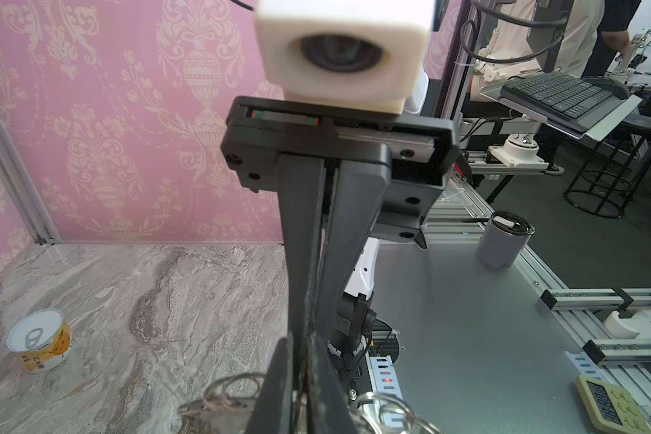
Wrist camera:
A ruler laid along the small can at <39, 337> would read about 96 millimeters.
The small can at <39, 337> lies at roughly 473 millimeters from the camera.
